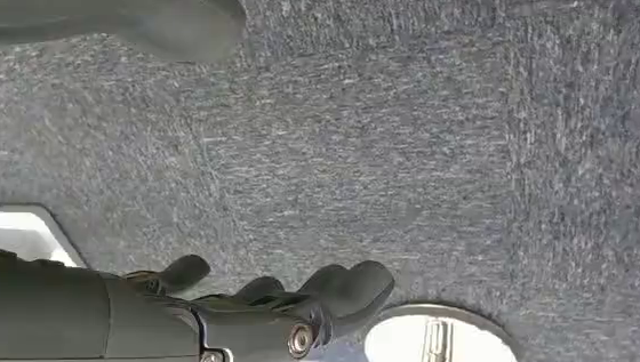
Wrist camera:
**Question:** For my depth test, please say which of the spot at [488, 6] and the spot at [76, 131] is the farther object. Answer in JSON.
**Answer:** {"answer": "spot at [76, 131]"}

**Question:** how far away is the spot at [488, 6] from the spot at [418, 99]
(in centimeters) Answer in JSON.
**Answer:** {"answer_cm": 14.6}

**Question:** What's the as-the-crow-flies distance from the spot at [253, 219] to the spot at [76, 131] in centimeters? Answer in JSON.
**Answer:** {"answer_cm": 38.8}

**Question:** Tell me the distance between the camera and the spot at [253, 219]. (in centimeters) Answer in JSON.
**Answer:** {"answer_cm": 95.9}

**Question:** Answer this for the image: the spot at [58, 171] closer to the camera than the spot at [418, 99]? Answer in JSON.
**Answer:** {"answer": false}

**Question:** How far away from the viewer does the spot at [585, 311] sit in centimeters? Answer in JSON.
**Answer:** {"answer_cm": 89.8}

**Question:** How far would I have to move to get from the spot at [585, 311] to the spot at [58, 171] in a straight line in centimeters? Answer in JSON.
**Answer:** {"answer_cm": 105.6}

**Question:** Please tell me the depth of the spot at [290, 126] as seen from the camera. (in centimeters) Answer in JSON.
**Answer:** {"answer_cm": 79.8}

